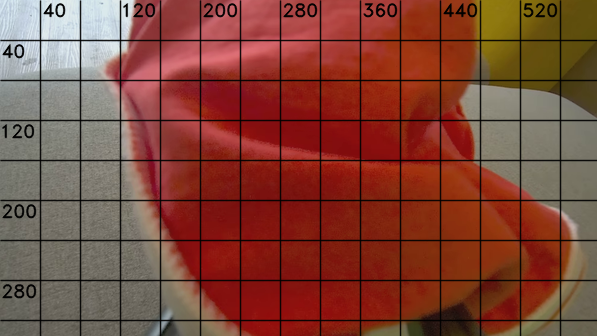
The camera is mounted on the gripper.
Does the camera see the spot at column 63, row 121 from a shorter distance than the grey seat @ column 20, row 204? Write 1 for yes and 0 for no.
0
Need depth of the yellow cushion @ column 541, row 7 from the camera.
From where the picture was taken, the yellow cushion @ column 541, row 7 is about 62.0 centimetres away.
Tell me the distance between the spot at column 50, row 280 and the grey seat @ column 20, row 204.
In the real scene, the spot at column 50, row 280 and the grey seat @ column 20, row 204 are separated by 5.7 centimetres, point to point.
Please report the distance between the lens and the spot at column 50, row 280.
Seen from the camera, the spot at column 50, row 280 lies at a depth of 14.8 centimetres.
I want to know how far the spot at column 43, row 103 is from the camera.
The camera is separated from the spot at column 43, row 103 by 23.1 centimetres.
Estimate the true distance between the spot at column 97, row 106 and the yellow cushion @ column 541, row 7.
The 3D distance between the spot at column 97, row 106 and the yellow cushion @ column 541, row 7 comes to 85.3 centimetres.
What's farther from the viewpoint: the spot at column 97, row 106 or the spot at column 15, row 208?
Seen from the camera, of the spot at column 97, row 106 and the spot at column 15, row 208 the further one is the spot at column 97, row 106.
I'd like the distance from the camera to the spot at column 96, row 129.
The depth at the spot at column 96, row 129 is 21.9 centimetres.
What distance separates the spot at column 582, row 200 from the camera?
The z-distance from the camera to the spot at column 582, row 200 is 31.0 centimetres.
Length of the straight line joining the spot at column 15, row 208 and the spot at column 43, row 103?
Going straight from the spot at column 15, row 208 to the spot at column 43, row 103 covers 9.9 centimetres.
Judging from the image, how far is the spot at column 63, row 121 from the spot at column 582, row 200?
The 3D distance between the spot at column 63, row 121 and the spot at column 582, row 200 comes to 50.1 centimetres.
